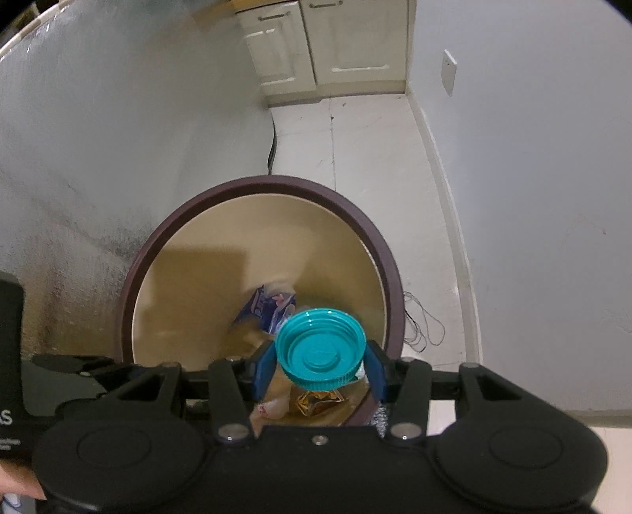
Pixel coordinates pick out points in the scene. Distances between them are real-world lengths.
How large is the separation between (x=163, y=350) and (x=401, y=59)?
3.662ft

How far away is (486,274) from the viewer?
1.822 feet

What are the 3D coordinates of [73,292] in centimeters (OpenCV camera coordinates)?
(-26.7, 2.0, 23.2)

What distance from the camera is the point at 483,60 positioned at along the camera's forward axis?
383 mm

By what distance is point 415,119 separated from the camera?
3.019 ft

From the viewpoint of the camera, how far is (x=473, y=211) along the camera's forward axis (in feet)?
1.969

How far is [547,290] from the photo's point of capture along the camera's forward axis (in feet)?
1.102

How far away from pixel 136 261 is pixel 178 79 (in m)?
0.386

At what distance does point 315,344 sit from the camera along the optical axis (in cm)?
14.3

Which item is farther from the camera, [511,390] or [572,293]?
[572,293]

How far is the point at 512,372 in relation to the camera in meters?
0.437

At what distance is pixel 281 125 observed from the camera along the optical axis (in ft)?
3.222

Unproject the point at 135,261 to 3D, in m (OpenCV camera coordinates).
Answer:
(-0.174, -0.012, 0.235)

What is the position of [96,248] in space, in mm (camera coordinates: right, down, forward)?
(-262, -30, 269)

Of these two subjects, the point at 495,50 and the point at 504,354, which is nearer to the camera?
the point at 495,50

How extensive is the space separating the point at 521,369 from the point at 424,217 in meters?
0.501

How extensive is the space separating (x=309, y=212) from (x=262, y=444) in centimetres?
23.0

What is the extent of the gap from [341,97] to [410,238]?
0.659m

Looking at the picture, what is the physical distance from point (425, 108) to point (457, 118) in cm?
26.7

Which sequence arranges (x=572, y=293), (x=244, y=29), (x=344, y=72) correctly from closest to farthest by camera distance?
(x=572, y=293)
(x=244, y=29)
(x=344, y=72)

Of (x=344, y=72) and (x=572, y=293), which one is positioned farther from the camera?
(x=344, y=72)

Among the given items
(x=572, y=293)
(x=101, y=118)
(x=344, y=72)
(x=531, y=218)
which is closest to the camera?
(x=101, y=118)

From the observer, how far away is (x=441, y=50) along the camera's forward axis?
0.552 meters
